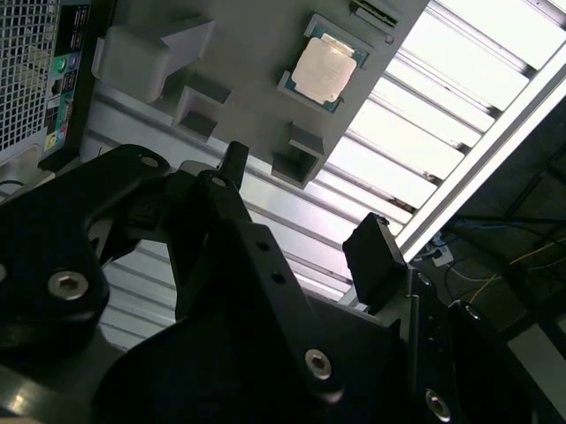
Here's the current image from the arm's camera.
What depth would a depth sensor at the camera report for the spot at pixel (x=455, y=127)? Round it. The picture puts the spot at pixel (x=455, y=127) at a depth of 0.32 m.
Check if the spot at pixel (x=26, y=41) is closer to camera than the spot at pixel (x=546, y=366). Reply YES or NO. YES.
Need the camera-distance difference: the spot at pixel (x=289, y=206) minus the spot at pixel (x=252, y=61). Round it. The difference in camera distance, the spot at pixel (x=289, y=206) minus the spot at pixel (x=252, y=61), is 0.08 m.
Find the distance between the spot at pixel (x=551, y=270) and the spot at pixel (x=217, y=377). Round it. Measured in 3D, the distance from the spot at pixel (x=551, y=270) to the spot at pixel (x=217, y=377) is 1.77 m.
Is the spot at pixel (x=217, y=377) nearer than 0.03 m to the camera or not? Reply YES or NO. NO.
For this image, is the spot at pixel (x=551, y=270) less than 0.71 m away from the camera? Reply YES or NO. NO.
